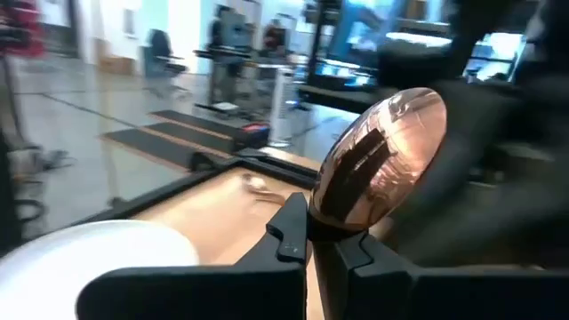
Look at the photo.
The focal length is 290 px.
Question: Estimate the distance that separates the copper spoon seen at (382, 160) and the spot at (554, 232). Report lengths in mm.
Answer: 83

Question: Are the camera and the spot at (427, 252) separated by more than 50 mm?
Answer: yes

